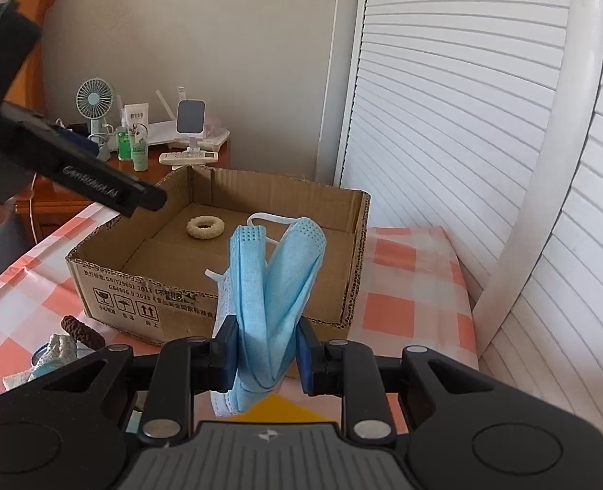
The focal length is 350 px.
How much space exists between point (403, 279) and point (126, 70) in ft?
2.984

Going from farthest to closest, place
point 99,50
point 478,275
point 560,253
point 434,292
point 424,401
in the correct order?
1. point 99,50
2. point 478,275
3. point 434,292
4. point 560,253
5. point 424,401

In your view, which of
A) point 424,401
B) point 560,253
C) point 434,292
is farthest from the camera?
point 434,292

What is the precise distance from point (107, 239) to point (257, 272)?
0.259 metres

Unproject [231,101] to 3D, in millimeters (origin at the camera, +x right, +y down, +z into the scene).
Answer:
(-194, -411, 957)

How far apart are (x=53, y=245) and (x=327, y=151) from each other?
845mm

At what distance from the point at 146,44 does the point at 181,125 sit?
32.8cm

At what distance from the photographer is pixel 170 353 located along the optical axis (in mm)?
85

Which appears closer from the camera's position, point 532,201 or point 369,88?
point 532,201

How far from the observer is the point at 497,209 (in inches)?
16.28

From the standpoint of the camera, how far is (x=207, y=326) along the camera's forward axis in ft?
0.892

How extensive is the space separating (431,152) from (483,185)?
156mm

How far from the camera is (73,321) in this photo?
26.6cm

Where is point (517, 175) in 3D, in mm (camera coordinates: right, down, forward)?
(264, -83, 373)

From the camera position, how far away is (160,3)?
0.750 m

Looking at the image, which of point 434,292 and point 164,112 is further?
point 164,112

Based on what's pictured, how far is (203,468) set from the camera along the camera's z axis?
0.152ft

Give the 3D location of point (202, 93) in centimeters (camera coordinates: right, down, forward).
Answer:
(-27.3, -43.2, 92.5)

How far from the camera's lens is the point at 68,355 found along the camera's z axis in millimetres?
243

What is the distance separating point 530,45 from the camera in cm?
30.9

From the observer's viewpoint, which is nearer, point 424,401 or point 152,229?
point 424,401

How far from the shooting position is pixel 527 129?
0.346 metres

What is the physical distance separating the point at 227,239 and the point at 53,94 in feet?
2.824
